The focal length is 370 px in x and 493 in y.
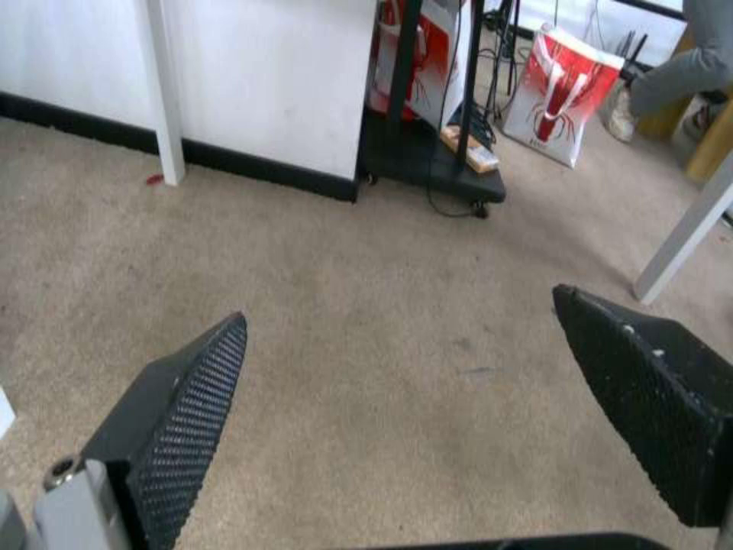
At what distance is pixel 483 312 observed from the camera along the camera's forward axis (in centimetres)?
81.5

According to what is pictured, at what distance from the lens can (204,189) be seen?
2.856 feet

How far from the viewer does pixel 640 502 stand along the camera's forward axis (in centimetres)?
61.4

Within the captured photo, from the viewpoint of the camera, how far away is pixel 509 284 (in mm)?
896

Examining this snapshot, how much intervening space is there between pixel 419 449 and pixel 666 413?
545 mm

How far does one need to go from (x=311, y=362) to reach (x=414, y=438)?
0.198 metres

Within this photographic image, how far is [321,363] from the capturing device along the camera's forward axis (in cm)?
64.8

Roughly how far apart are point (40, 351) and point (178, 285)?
209 mm

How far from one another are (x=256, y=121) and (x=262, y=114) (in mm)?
20

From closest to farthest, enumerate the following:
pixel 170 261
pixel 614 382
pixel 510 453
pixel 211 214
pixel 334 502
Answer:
pixel 614 382 → pixel 334 502 → pixel 510 453 → pixel 170 261 → pixel 211 214

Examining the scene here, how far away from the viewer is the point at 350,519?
50.2 cm

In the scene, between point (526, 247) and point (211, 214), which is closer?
point (211, 214)

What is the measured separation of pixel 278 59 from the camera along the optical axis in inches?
31.19

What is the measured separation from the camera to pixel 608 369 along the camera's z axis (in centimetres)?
9.1

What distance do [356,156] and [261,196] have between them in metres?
0.242

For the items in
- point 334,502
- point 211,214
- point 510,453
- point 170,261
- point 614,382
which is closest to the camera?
point 614,382

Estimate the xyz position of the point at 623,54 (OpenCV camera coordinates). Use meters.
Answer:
(1.786, -1.207, 2.577)

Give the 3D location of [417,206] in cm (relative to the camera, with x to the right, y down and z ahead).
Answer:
(13.3, -15.6, 101.2)

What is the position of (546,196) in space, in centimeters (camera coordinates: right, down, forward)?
(58.5, -21.4, 121.7)

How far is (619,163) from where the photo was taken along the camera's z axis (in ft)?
5.071

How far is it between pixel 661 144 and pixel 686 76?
391mm

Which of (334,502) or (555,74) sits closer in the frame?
(334,502)
